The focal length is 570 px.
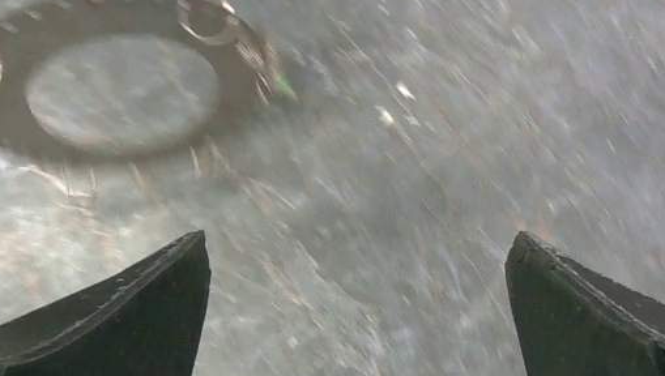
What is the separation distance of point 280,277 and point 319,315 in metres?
0.03

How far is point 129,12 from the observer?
228 mm

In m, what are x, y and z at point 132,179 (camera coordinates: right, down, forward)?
(-0.123, -0.005, 0.356)

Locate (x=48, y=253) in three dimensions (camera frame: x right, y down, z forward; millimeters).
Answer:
(-166, 39, 340)

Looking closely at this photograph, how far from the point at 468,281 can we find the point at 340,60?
0.17 m

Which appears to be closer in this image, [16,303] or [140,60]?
[16,303]

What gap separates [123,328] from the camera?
9.8cm

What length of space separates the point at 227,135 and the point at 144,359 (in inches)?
10.69

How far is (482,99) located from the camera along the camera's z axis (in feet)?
1.30

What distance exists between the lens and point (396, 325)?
348 millimetres

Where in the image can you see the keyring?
(119, 139)

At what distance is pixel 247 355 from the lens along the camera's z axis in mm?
335

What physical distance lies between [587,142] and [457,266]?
0.445 feet

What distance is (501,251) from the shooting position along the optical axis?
0.37m

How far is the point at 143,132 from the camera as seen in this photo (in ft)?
1.20

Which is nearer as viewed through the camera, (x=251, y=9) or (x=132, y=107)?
(x=132, y=107)

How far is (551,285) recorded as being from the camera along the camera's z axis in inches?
4.48

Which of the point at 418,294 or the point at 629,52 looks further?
the point at 629,52
